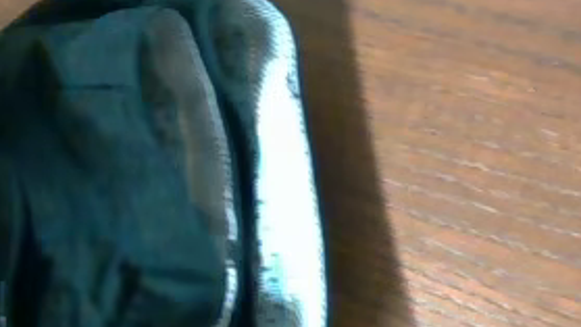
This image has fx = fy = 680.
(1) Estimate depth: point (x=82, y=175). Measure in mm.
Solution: 269 mm.
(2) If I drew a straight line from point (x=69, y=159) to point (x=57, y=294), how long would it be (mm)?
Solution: 55 mm.
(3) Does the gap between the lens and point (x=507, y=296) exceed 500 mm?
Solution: No.
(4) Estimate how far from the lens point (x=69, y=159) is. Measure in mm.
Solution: 271 mm.
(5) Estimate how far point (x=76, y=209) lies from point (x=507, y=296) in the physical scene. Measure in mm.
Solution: 171 mm.
